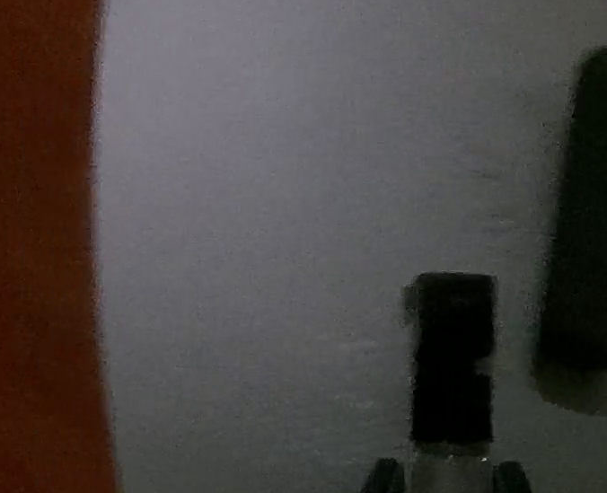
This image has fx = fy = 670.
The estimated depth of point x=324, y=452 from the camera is 17.8 centimetres.
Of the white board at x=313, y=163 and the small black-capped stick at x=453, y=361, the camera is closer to the small black-capped stick.
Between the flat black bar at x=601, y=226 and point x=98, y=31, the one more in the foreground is the flat black bar at x=601, y=226.
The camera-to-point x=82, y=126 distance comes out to 23.0 centimetres.
